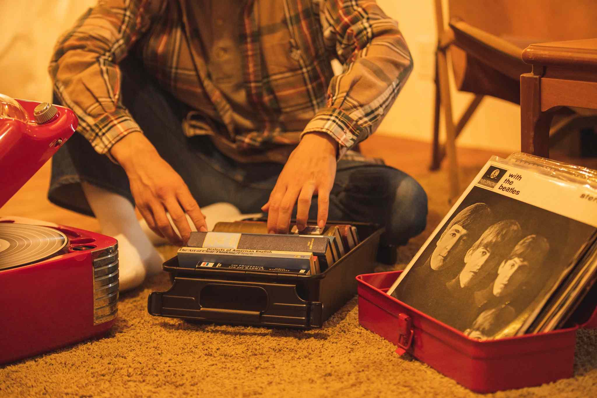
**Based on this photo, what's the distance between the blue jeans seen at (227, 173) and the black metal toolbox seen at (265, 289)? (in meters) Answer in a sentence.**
They're about 0.57 metres apart.

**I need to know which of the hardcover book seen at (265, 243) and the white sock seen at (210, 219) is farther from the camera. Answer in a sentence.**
The white sock is the farther one.

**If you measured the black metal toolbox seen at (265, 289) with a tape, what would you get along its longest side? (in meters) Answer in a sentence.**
That's around 0.37 metres.

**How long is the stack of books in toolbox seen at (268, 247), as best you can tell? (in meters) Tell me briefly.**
Somewhere around 0.30 metres.

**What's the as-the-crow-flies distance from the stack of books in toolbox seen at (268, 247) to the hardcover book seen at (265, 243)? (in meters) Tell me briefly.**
Roughly 0.01 metres.

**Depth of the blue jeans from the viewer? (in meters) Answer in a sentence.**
The blue jeans sit about 1.97 metres away.

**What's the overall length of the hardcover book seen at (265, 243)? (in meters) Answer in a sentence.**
It's about 0.23 metres long.

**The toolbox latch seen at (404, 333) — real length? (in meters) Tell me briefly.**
Maybe 0.06 metres.

